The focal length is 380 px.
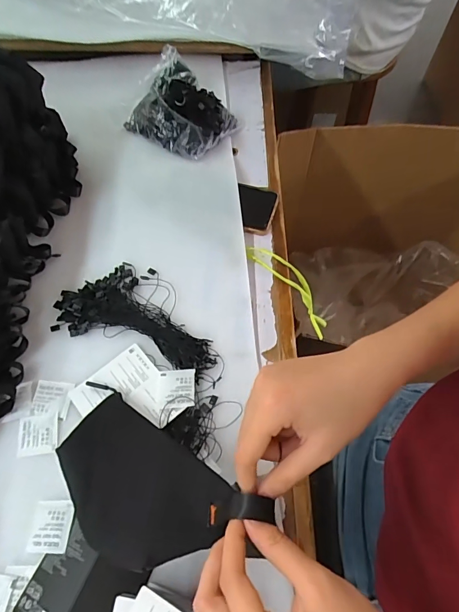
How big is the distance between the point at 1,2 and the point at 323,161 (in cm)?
75.5

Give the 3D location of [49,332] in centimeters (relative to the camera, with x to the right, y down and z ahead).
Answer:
(-21.4, 3.2, 45.2)

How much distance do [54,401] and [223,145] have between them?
0.442 m

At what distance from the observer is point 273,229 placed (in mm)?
529

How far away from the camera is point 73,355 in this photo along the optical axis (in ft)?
1.443

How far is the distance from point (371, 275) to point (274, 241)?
0.745 meters

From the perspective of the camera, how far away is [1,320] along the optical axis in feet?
1.440

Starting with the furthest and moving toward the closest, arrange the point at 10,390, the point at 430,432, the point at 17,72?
the point at 17,72
the point at 10,390
the point at 430,432

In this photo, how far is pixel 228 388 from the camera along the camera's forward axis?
16.43 inches

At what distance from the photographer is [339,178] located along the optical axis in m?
1.015

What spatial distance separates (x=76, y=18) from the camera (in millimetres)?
704

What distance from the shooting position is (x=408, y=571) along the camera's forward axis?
288mm

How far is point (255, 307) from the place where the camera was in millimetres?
468

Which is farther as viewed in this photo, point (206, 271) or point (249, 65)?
point (249, 65)

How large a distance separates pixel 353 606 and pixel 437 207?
3.685 feet

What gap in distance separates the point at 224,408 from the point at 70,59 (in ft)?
2.247

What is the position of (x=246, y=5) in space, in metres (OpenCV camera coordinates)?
(0.028, -0.493, 0.623)

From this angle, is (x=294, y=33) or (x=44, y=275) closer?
(x=44, y=275)

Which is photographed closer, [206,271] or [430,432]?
[430,432]

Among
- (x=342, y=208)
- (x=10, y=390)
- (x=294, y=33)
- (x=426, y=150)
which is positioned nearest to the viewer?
(x=10, y=390)

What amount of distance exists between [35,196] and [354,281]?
97.1cm

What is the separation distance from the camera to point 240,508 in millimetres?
248

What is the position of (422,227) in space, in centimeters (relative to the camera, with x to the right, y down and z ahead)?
(58.1, -23.7, 114.6)
